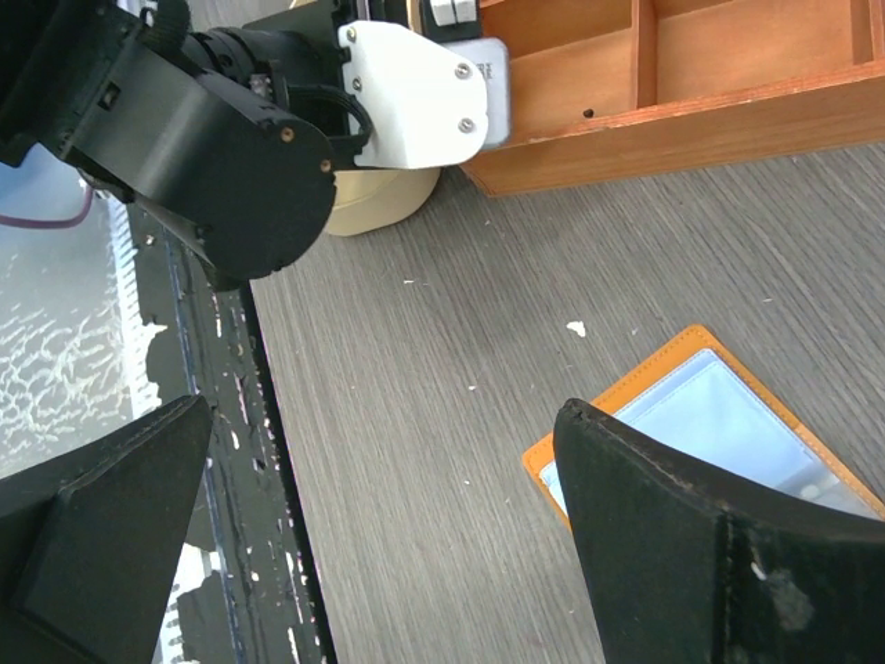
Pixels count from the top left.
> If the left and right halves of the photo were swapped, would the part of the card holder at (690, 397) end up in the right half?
No.
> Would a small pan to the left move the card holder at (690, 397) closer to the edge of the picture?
Yes.
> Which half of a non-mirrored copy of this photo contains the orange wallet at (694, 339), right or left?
Right.
